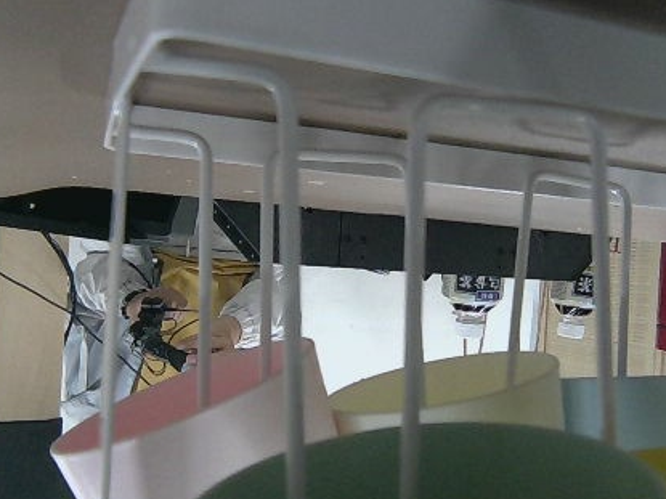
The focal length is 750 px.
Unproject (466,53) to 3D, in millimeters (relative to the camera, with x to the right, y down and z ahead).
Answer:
(20, -29, 111)

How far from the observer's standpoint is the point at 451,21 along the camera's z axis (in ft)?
0.36

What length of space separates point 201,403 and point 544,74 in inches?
4.59

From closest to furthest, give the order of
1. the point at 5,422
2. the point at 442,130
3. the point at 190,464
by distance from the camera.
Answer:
the point at 190,464
the point at 442,130
the point at 5,422

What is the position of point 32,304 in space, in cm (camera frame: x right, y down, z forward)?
(-42.7, 7.8, 108.4)

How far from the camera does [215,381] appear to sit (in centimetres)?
21.4

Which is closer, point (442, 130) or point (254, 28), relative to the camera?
point (254, 28)

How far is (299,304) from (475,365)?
0.443 feet

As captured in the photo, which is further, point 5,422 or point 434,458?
point 5,422

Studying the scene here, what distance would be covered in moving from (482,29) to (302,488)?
0.08 metres

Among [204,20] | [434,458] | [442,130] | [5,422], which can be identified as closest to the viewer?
[204,20]

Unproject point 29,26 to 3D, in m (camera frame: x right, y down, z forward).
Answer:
(-0.060, -0.044, 0.151)

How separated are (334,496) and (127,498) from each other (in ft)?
0.21

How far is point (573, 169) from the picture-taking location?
0.877ft

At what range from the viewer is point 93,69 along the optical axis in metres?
0.18

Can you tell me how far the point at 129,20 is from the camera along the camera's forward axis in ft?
0.43

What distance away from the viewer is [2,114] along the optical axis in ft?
0.84

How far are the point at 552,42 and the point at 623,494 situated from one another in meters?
0.07

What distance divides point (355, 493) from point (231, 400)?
0.05m

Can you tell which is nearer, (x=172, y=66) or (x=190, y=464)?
(x=172, y=66)

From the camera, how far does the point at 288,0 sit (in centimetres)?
10.2

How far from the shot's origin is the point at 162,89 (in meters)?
0.20

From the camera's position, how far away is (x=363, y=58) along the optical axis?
0.10 meters
